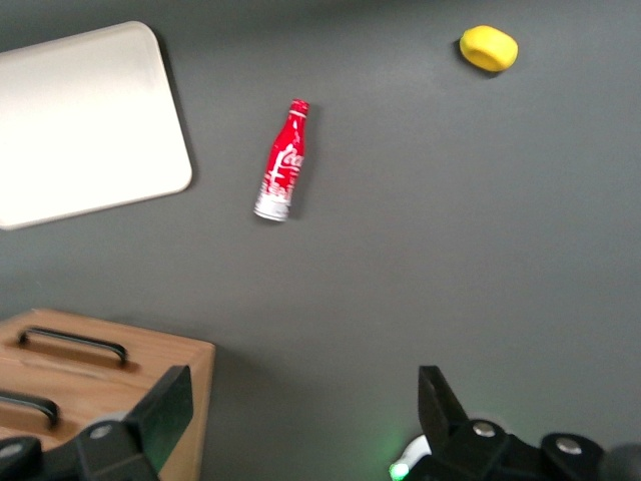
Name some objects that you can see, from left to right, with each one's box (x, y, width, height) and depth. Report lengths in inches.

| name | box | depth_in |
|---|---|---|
| white tray | [0, 22, 191, 207] | 24.6 |
| wooden drawer box | [0, 310, 214, 171] | 19.6 |
| red coca-cola bottle | [254, 99, 54, 122] | 23.1 |
| yellow lemon | [460, 25, 58, 47] | 21.6 |

